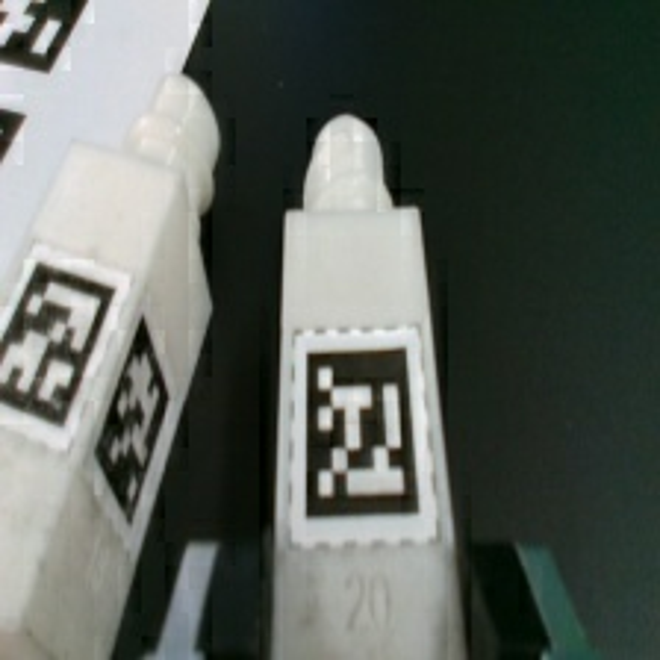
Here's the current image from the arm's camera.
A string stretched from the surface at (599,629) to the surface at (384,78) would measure 119mm.
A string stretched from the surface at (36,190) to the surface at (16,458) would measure 87mm.
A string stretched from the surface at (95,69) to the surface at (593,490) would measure 182mm.
